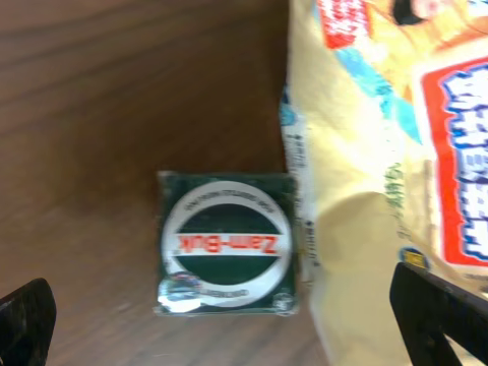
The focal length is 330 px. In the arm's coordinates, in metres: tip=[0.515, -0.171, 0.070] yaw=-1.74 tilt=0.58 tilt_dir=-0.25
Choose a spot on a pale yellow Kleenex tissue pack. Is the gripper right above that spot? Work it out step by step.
Pale yellow Kleenex tissue pack: pixel (412, 97)
Spot straight below the gripper: (207, 278)
Offset right in the image ≈ 0.086 m
Offset up in the image ≈ 0.078 m
Image right, in the arm's axes = (cos(yaw), sin(yaw)) = (cos(-1.74), sin(-1.74)) = (-0.168, -0.986)
Image up, in the arm's axes = (-sin(yaw), cos(yaw)) = (0.986, -0.168)
Move = offset right × image right + offset up × image up = 0.086 × (-0.168, -0.986) + 0.078 × (0.986, -0.168) = (0.062, -0.098) m
New position = tip + move = (0.515, -0.171) + (0.062, -0.098) = (0.577, -0.269) m
Distance to move = √(0.062² + (-0.098)²) = 0.116 m
Lined up (within 0.02 m)? 0.116 ≥ 0.02, so no
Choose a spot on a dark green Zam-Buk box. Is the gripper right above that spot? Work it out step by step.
Dark green Zam-Buk box: pixel (227, 223)
Spot straight below the gripper: (207, 278)
Offset right in the image ≈ 0.009 m
Offset up in the image ≈ 0.024 m
Image right, in the arm's axes = (cos(yaw), sin(yaw)) = (cos(-1.74), sin(-1.74)) = (-0.168, -0.986)
Image up, in the arm's axes = (-sin(yaw), cos(yaw)) = (0.986, -0.168)
Move = offset right × image right + offset up × image up = 0.009 × (-0.168, -0.986) + 0.024 × (0.986, -0.168) = (0.022, -0.013) m
New position = tip + move = (0.515, -0.171) + (0.022, -0.013) = (0.537, -0.184) m
Distance to move = √(0.022² + (-0.013)²) = 0.026 m
Lined up (within 0.02 m)? 0.026 ≥ 0.02, so no
